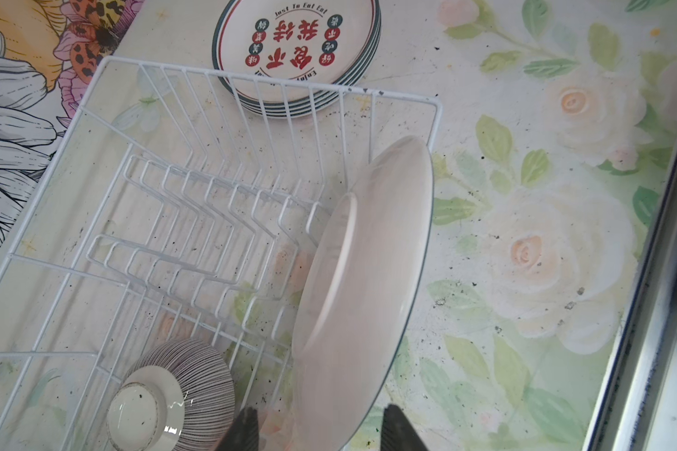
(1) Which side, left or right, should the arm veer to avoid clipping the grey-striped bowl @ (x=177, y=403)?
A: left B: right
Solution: B
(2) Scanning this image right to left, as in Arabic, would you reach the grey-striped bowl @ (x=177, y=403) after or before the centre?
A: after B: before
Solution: A
